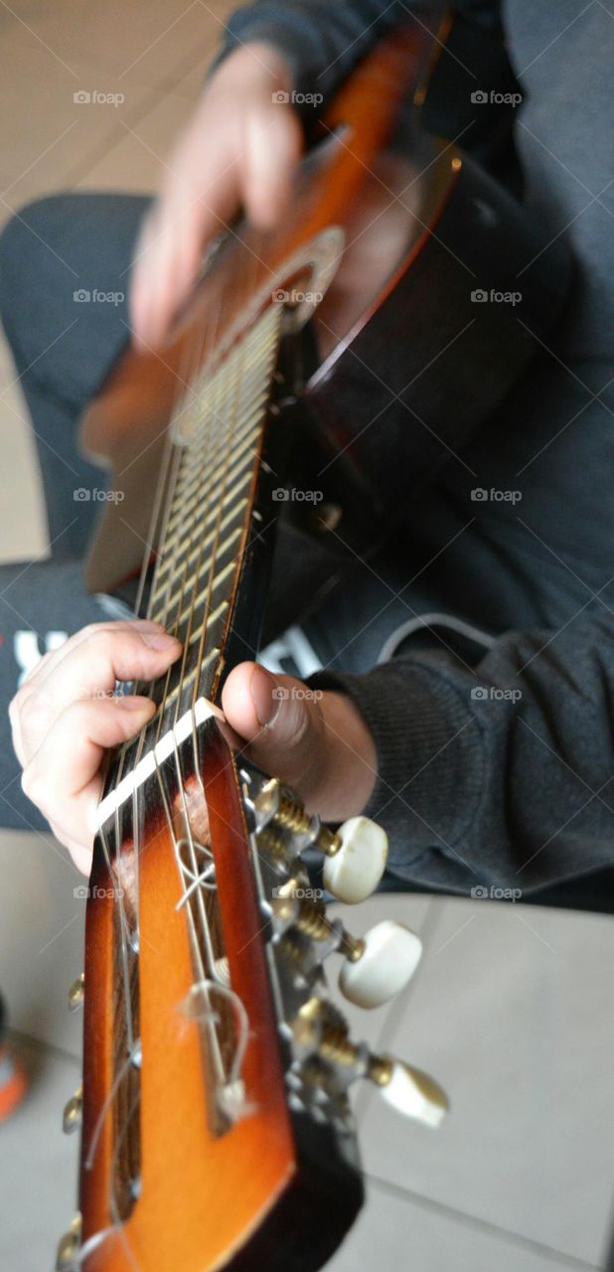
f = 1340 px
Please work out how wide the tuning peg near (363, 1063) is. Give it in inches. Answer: Around 0.6 in.
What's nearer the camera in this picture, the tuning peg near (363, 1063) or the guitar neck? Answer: The tuning peg.
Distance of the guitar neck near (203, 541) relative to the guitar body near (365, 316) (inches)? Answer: Around 5.5 in.
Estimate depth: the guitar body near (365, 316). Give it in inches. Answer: Around 24.7 in.
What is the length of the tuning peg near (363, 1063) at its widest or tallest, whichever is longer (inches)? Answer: Around 1.8 in.
